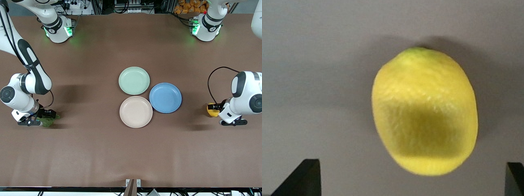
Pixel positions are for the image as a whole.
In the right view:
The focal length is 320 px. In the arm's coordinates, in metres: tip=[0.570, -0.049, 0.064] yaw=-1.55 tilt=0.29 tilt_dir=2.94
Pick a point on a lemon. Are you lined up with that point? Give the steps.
Lemon: pixel (426, 111)
Where the gripper would land: (415, 163)
Offset right in the image ≈ 0.007 m
Offset up in the image ≈ 0.034 m
Image right, in the arm's axes = (cos(yaw), sin(yaw)) = (cos(-1.55), sin(-1.55)) = (0.021, -1.000)
Image up, in the arm's axes = (-sin(yaw), cos(yaw)) = (1.000, 0.021)
Move = offset right · image right + offset up · image up = 0.007 · (0.021, -1.000) + 0.034 · (1.000, 0.021) = (0.034, -0.006) m
New position = tip + move = (0.570, -0.049) + (0.034, -0.006) = (0.604, -0.055) m
Length of the move = √(0.034² + (-0.006)²) = 0.035 m
Lined up (within 0.02 m)? 0.035 ≥ 0.02, so no
